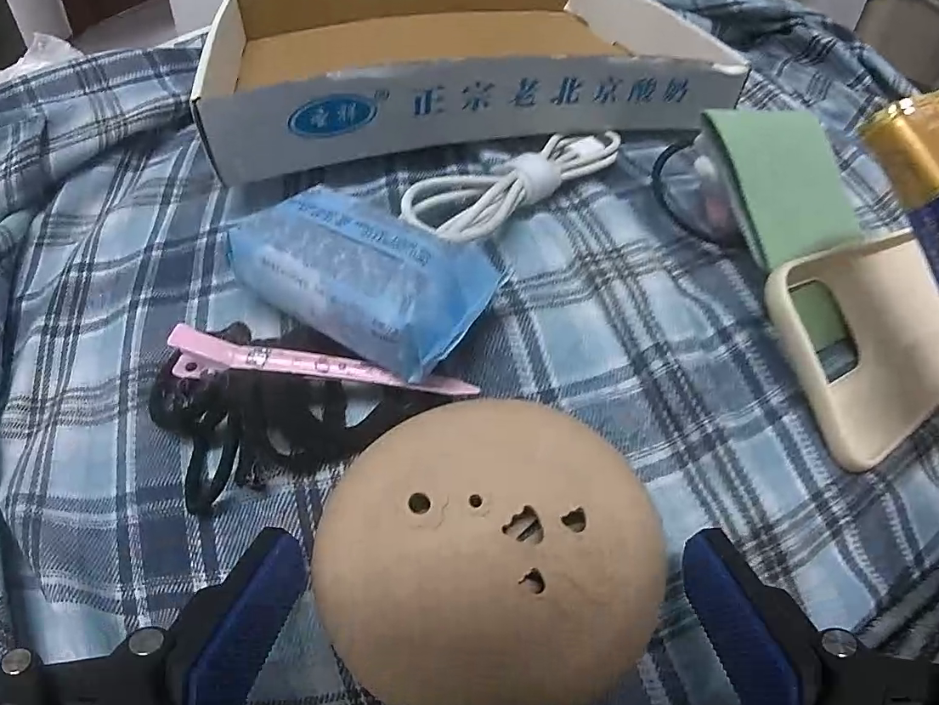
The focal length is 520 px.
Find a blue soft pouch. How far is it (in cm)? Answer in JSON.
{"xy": [387, 288], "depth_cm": 12.3}
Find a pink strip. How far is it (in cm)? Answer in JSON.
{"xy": [212, 354], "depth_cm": 12.5}
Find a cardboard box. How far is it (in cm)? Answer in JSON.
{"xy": [381, 50], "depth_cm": 24.5}
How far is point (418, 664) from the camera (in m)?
0.097
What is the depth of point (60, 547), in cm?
10.5
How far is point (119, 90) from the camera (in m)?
0.190
